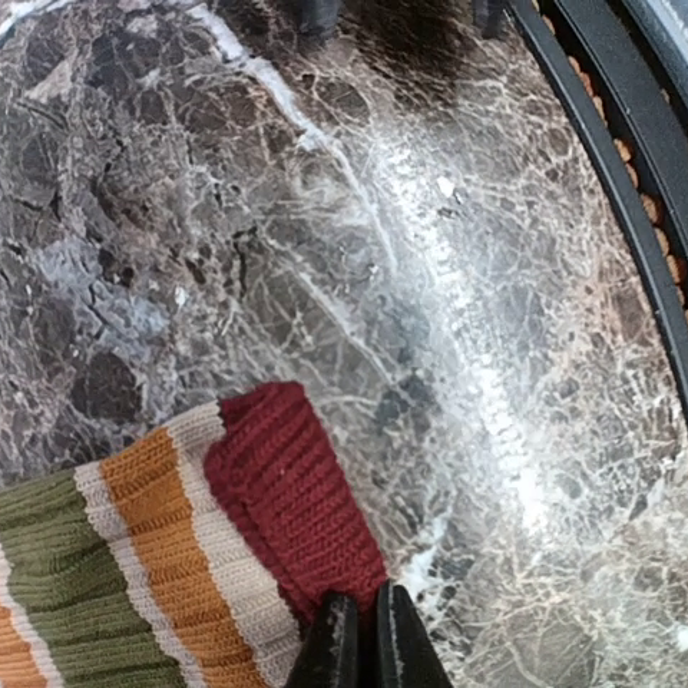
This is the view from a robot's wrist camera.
Which word wrongly describes where the bundled striped sock near (102,574) is relative to the black edge rail near (634,103), right or left? Right.
If I push the bundled striped sock near (102,574) from its left side, will it move away from the centre or toward the centre of the photo? Toward the centre.
If the gripper ignored the item closer to the image's bottom edge, which of the black edge rail near (634,103) or the bundled striped sock near (102,574) would it pick? The black edge rail.
